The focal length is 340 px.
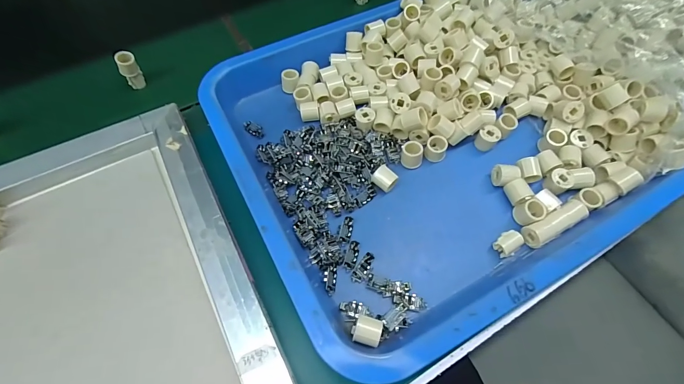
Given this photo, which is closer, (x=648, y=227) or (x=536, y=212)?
(x=536, y=212)

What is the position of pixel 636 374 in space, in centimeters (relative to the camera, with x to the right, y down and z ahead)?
(82.8, 51.4, 94.8)

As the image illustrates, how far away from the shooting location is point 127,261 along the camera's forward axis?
374 millimetres

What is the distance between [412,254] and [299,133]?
162mm

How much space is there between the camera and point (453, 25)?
1.264ft

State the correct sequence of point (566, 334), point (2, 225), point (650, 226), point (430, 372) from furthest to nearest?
point (566, 334) → point (650, 226) → point (2, 225) → point (430, 372)

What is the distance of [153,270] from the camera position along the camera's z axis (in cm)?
39.1

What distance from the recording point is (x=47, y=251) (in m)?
0.308

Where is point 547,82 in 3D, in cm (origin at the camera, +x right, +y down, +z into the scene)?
(22.3, -11.9, 36.7)

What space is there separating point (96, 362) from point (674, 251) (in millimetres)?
1206

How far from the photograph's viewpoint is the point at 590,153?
0.321m

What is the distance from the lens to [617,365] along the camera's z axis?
3.191 feet

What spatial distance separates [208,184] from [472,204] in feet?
0.798

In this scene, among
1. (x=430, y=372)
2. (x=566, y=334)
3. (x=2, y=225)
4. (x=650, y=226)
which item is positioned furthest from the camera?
(x=566, y=334)

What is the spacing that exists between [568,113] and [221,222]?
33.7 cm

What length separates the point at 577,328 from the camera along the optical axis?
1.046 metres

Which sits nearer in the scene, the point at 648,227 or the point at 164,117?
the point at 164,117

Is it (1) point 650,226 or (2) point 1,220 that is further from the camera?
(1) point 650,226

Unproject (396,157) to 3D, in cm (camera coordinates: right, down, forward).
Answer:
(5.3, -3.4, 32.9)

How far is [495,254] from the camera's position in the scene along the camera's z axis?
29.0 centimetres

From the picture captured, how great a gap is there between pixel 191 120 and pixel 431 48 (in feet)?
0.892

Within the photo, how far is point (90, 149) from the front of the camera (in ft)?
1.092

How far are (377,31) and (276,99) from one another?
5.44 inches
